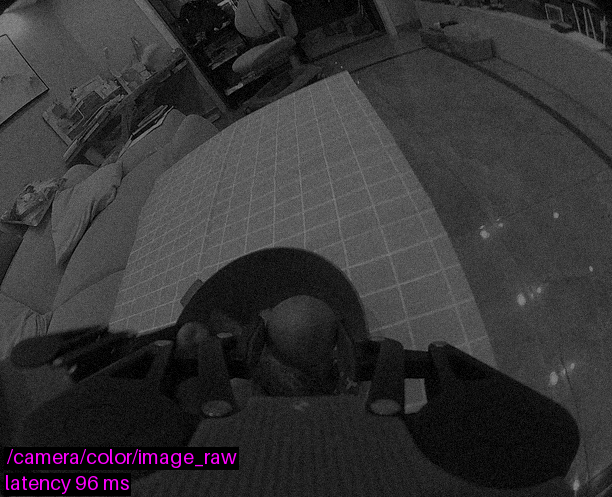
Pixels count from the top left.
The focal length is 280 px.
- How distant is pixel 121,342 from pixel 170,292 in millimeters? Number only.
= 287
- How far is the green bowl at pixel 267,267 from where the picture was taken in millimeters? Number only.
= 267
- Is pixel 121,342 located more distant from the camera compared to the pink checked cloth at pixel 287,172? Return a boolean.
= False
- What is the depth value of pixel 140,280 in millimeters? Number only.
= 511
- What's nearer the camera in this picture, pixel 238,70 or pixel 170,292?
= pixel 170,292
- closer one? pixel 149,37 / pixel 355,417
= pixel 355,417
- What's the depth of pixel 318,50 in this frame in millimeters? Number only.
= 2438
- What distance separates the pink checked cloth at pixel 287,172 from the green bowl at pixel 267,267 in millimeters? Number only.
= 254
